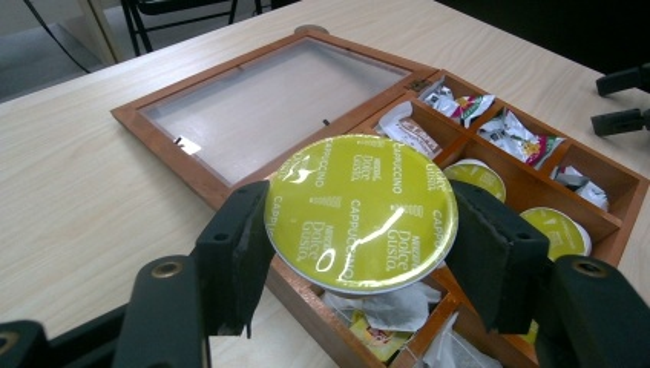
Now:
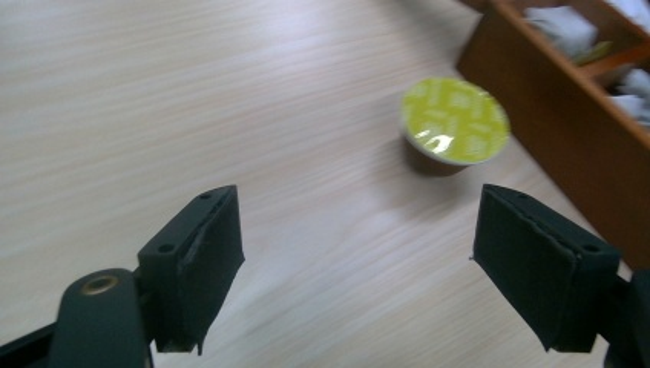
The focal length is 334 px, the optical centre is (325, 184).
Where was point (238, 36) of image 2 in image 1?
[0, 290]
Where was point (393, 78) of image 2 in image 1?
hidden
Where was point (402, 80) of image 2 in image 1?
hidden
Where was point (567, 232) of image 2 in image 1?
on the gripper
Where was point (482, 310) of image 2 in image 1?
out of view
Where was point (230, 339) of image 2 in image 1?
out of view
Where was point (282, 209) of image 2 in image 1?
out of view
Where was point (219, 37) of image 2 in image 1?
out of view
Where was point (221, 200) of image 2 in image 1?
on the gripper
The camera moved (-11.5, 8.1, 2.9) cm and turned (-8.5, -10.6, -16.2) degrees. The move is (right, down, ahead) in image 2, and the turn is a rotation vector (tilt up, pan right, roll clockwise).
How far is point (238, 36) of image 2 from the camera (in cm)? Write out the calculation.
In image 1: (0, 290)
Lens distortion: small
With the camera's turn undone = (0, 290) rotated by (8.5, 10.6, 16.2) degrees = (99, 156)
Parallax in x = 99 - 238 = -139 px
Pixels from centre = 99 - 325 = -226 px
Depth = (focal length * move right - pixels from centre * move ahead) / parallax = (334 * (-11.5) - (-226) * 2.9) / (-139) = (-3841 - (-655.4)) / (-139) = -3185.6 / (-139) = 22.9 cm
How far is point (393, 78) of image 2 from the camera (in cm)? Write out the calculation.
In image 1: hidden, so can't triangulate
Depth by eye ~ 22.2 cm
